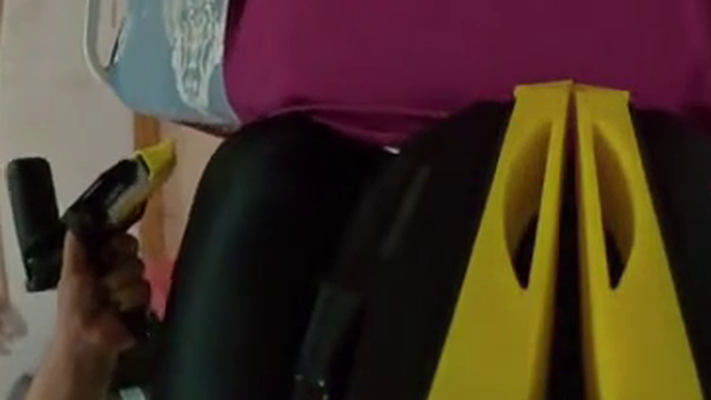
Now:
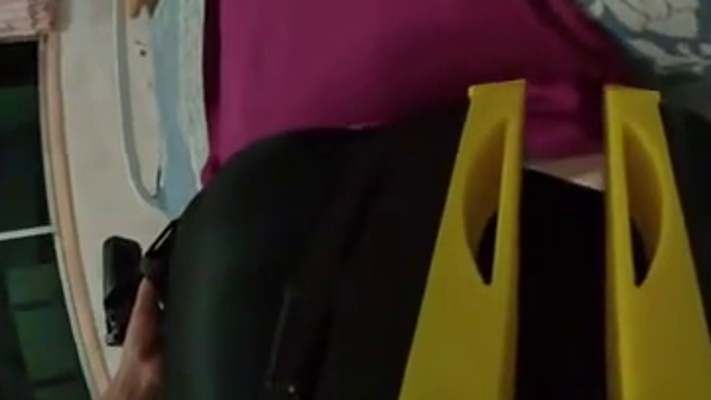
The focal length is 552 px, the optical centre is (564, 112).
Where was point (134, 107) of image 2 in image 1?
out of view
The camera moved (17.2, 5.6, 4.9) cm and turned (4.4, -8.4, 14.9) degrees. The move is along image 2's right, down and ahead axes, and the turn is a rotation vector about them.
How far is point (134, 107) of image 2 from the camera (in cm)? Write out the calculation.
In image 1: out of view, so can't triangulate
Depth ≈ 160.1 cm
